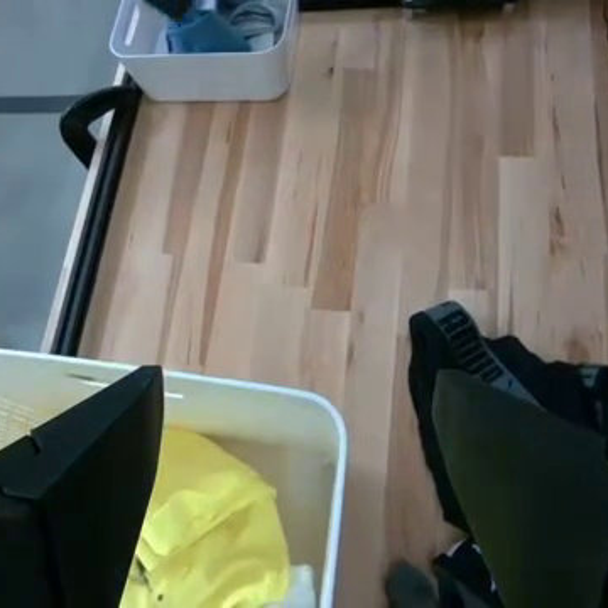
Approach-axis distance from fingertips to the neon yellow cloth at pixel (208, 509), please.
Answer:
about 0.217 metres
